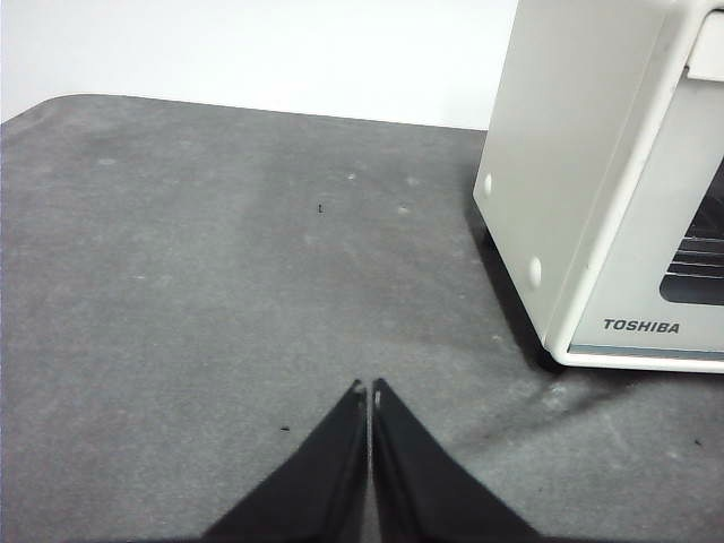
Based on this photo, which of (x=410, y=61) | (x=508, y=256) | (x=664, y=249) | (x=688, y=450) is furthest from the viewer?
(x=410, y=61)

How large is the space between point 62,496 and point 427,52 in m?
0.599

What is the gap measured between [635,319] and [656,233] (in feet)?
0.169

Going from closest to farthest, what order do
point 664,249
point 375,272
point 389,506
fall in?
1. point 389,506
2. point 664,249
3. point 375,272

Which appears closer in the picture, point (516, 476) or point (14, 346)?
point (516, 476)

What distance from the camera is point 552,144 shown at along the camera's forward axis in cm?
28.5

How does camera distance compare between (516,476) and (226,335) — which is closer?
(516,476)

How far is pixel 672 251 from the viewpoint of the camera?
0.786 feet

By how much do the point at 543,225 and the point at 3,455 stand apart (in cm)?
28.6

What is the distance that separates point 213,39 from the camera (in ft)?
2.039

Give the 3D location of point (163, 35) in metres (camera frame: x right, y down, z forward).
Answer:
(-0.247, -0.283, 0.617)

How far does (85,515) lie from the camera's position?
8.11 inches

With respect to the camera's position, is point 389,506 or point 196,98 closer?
point 389,506

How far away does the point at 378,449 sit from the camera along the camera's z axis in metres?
0.097

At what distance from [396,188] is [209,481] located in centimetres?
35.0

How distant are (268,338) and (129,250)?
139 mm

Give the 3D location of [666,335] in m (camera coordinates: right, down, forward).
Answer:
(0.155, 0.033, 0.270)

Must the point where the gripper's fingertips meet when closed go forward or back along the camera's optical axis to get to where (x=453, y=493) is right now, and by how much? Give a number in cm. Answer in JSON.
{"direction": "back", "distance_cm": 4.9}

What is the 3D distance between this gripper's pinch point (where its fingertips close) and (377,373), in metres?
0.170

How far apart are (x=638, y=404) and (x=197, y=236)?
1.043ft

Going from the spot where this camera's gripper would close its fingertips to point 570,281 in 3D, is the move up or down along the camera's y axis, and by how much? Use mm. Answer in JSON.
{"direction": "up", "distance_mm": 25}

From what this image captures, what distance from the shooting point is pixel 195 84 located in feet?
2.130

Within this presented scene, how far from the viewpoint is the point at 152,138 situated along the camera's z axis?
1.822ft

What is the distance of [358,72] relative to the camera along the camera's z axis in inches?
25.66

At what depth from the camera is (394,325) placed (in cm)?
32.9

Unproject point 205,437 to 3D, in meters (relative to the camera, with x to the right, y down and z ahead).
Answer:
(-0.078, 0.078, 0.243)

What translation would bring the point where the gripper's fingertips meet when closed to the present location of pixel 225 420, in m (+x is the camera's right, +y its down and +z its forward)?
(-0.072, 0.043, 0.129)
